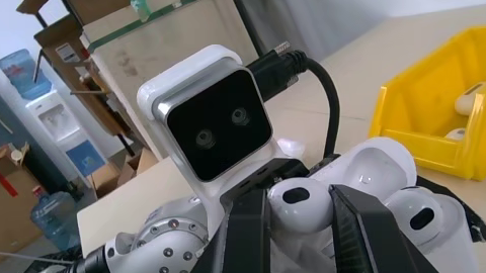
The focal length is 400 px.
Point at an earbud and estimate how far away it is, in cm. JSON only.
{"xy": [299, 199], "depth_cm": 9.9}
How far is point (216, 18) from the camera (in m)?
1.078
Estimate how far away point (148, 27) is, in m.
0.986
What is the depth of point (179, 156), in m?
0.170
